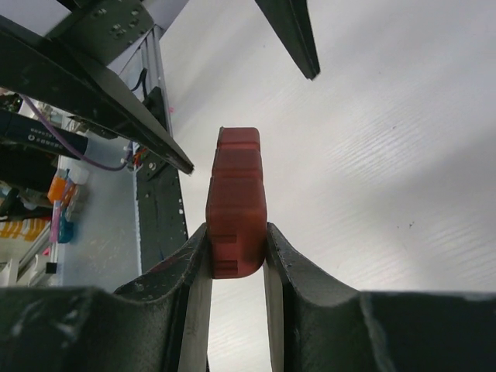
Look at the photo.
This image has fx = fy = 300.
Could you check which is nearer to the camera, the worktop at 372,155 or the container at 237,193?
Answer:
container
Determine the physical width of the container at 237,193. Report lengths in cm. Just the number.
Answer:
2.3
